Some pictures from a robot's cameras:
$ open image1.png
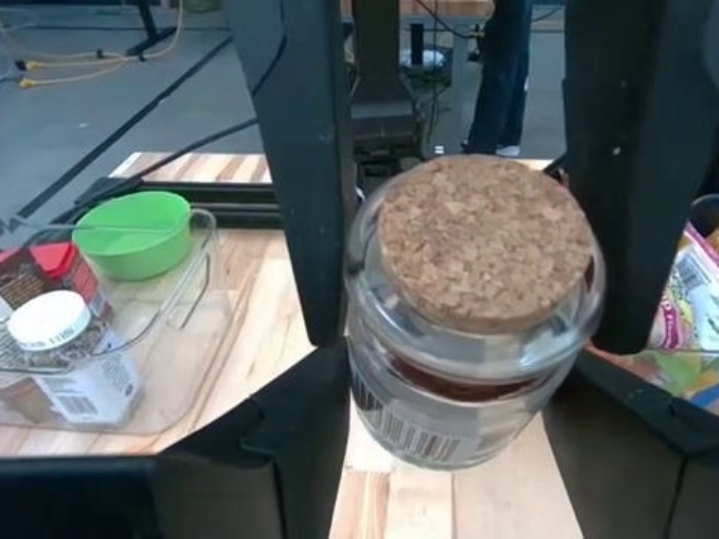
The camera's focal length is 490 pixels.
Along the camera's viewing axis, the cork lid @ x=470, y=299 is 6.0 centimeters out.
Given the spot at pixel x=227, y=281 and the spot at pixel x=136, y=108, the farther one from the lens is the spot at pixel x=136, y=108.
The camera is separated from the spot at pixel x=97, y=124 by 300.9 centimeters.
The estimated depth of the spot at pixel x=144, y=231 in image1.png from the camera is 57.1 centimeters.
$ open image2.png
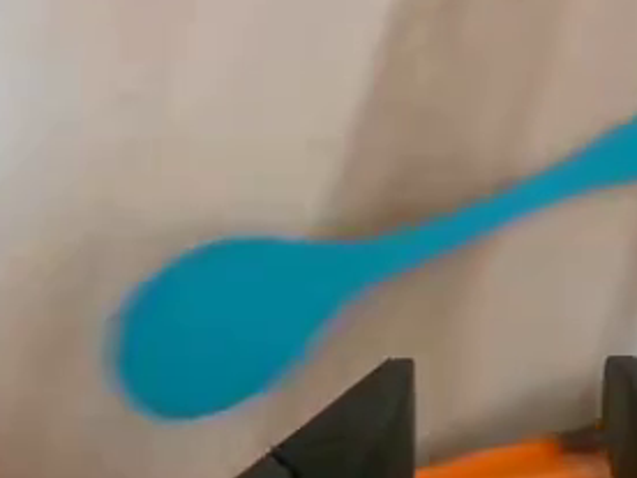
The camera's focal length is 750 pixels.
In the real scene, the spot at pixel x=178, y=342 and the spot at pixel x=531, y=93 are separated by 11.4 centimeters, point to point.
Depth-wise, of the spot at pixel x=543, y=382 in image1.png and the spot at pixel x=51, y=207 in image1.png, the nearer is the spot at pixel x=543, y=382 in image1.png.
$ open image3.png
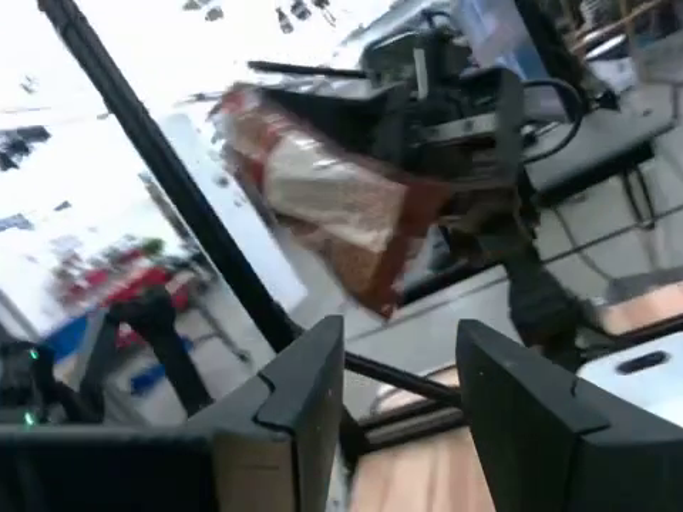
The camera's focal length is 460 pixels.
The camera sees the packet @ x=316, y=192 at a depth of 19.4 centimeters.
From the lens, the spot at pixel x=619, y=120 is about 112.5 centimeters away.
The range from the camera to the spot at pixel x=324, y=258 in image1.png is 6.9 centimeters.
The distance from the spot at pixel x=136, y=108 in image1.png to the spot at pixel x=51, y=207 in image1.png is 114.8 centimeters.
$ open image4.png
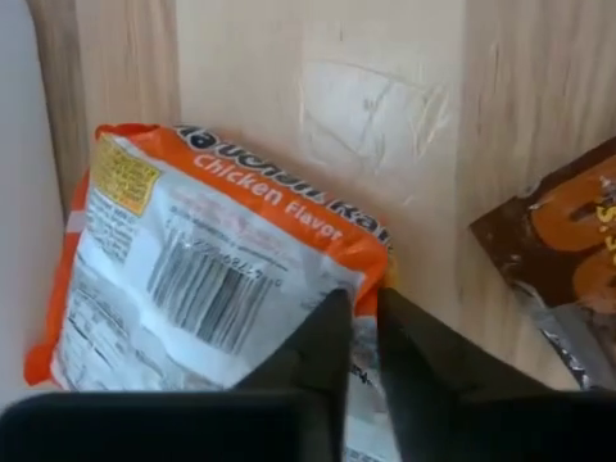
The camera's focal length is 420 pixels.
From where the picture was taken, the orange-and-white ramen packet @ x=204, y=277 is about 10.7 centimeters away.
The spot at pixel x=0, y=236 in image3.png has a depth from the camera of 365.6 centimeters.
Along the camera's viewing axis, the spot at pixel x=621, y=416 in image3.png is 6.0 centimeters out.
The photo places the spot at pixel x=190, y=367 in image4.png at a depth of 11.0 centimeters.
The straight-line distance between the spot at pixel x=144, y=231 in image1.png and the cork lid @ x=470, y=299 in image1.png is 57.2 centimeters.
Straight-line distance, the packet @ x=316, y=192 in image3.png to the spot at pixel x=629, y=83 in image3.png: 580.4 centimeters.
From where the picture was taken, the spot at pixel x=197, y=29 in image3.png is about 365.1 centimeters away.
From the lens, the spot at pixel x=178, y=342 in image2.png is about 18.0 centimeters away.
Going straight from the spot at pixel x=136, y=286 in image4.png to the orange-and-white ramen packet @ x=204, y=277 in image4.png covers 2.3 centimeters.
